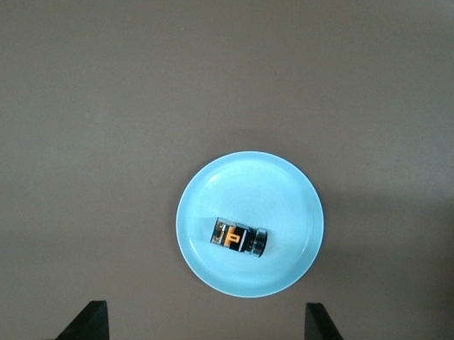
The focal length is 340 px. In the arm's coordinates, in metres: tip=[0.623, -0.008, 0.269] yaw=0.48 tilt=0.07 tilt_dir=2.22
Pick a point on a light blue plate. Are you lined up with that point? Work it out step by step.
Light blue plate: at (254, 189)
Going straight down, the gripper lands at: (221, 240)
Error right in the image ≈ 0.043 m
Error up in the image ≈ 0.060 m
Image right, in the arm's axes = (cos(yaw), sin(yaw)) = (cos(0.48), sin(0.48)) = (0.887, 0.462)
Image up, in the arm's axes = (-sin(yaw), cos(yaw)) = (-0.462, 0.887)
Move = error right * image right + error up * image up = 0.043 * (0.887, 0.462) + 0.060 * (-0.462, 0.887) = (0.010, 0.073) m
Goal = tip + move = (0.623, -0.008) + (0.010, 0.073) = (0.633, 0.065) m
Distance to move = sqrt(0.010^2 + 0.073^2) = 0.074 m
Lined up (within 0.02 m)? 0.074 >= 0.02, so no
